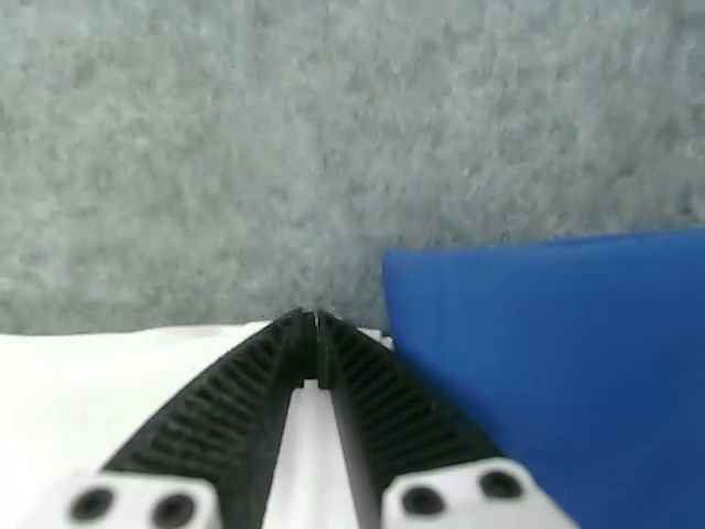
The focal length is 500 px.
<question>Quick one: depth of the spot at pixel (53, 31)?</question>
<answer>11.6 cm.</answer>
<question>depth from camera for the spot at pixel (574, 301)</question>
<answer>10.8 cm.</answer>
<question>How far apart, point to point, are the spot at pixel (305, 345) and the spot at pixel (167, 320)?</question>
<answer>3.6 cm.</answer>
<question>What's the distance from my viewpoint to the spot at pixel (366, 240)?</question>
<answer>12.2 cm.</answer>
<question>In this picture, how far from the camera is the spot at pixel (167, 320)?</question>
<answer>12.6 cm.</answer>
